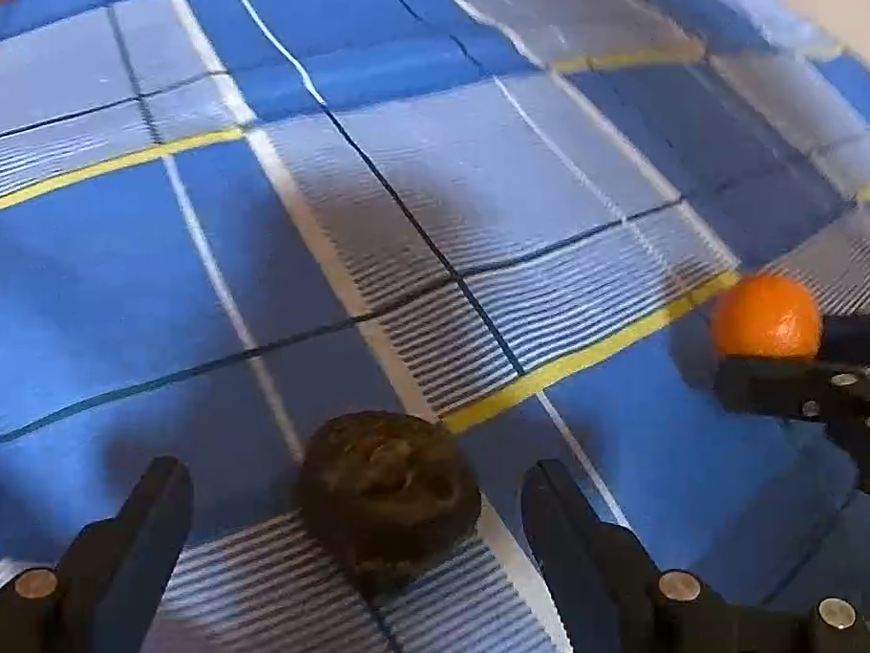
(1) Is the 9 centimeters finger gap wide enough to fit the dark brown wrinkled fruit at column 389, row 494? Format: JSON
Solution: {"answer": true}
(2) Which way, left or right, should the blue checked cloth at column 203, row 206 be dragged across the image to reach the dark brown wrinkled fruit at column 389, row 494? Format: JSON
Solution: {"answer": "right"}
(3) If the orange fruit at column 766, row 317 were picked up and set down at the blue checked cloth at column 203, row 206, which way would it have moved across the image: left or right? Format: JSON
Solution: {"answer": "left"}
